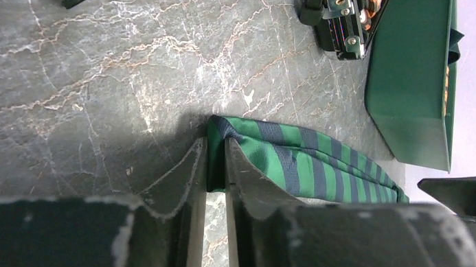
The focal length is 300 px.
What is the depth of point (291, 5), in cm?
22.2
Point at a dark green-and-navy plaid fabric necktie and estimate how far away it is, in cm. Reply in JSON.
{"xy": [314, 167], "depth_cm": 23.5}
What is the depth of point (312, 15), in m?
0.22
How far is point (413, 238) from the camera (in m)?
0.03
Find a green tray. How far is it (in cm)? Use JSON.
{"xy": [405, 86], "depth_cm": 35.0}
